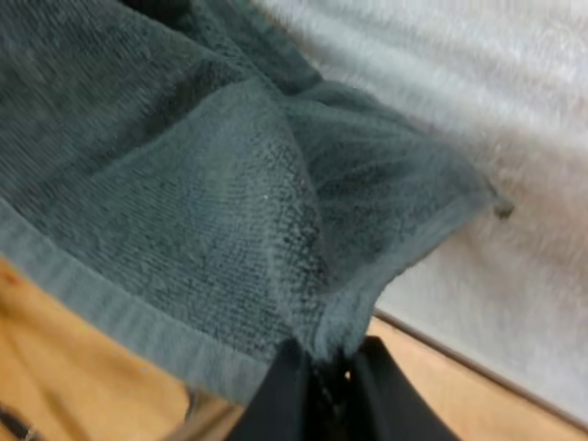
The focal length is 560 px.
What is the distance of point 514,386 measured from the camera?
34.4 cm

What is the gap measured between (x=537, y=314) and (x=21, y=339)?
430 mm

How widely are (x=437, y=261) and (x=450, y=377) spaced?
0.075 m

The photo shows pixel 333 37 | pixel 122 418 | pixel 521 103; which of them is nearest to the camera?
pixel 521 103

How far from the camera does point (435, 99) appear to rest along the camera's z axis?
33.3cm

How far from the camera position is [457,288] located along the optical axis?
0.350 metres

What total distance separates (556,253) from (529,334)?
0.171ft

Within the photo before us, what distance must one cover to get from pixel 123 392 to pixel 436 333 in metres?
0.264

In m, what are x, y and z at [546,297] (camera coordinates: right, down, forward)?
(0.144, 0.040, 0.330)

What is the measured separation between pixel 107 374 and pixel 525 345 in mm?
326

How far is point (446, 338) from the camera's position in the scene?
1.173ft

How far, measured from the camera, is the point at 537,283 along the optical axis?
0.331m

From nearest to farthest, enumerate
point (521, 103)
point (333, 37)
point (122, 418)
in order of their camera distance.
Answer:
1. point (521, 103)
2. point (333, 37)
3. point (122, 418)

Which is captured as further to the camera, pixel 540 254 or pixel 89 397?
pixel 89 397

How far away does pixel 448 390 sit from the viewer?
0.360m

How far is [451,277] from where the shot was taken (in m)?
0.350

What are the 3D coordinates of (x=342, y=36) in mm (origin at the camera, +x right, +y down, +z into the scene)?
(26, -120, 351)

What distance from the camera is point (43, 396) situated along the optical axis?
0.505 m

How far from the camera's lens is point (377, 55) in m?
0.344

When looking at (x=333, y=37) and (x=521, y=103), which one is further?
(x=333, y=37)

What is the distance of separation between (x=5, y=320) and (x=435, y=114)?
1.374ft

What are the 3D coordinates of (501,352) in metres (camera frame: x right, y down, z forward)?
(0.123, 0.075, 0.345)

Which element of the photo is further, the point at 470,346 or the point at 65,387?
the point at 65,387
